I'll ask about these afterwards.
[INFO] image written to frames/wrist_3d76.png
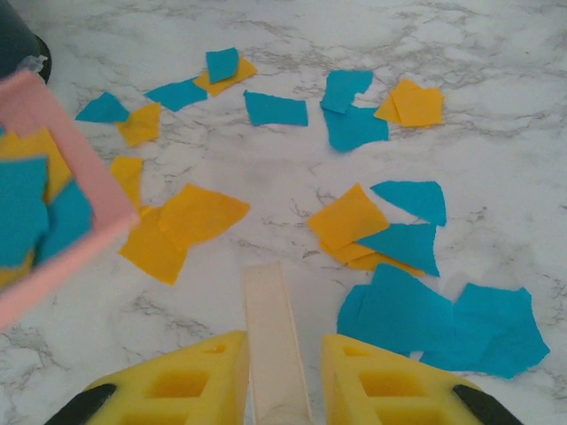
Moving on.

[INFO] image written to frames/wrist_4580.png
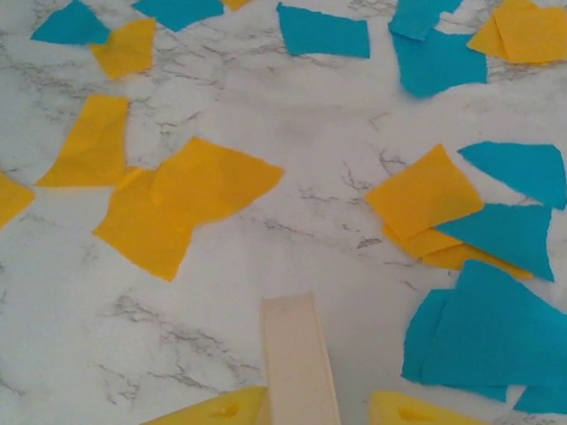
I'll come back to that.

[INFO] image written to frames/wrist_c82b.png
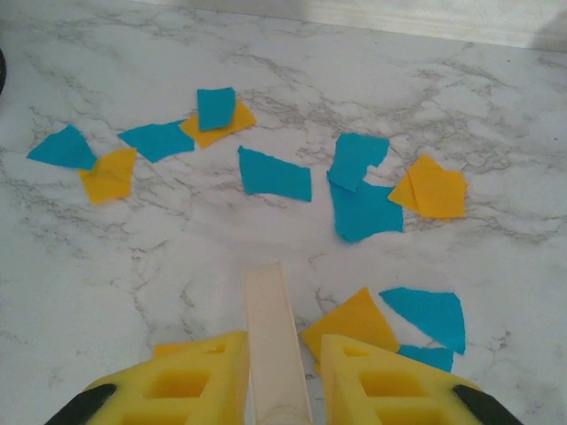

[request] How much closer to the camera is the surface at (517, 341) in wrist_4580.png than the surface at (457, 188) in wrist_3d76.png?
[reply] 7.7 centimeters
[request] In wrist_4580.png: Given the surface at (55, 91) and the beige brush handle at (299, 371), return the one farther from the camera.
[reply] the surface at (55, 91)
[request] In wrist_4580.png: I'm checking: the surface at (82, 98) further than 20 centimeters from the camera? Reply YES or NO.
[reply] YES
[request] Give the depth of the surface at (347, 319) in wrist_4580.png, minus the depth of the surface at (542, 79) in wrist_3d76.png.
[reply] -11.2 centimeters
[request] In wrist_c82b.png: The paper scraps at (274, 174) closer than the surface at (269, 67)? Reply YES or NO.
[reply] YES
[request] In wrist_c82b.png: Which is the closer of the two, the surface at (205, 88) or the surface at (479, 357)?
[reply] the surface at (479, 357)
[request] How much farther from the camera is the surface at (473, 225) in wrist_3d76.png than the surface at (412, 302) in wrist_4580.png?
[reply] 4.1 centimeters
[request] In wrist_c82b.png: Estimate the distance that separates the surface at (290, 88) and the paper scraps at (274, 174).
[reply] 11.1 centimeters
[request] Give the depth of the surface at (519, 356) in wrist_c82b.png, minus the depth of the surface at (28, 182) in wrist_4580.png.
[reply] -6.7 centimeters
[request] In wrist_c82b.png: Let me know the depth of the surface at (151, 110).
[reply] 34.4 centimeters
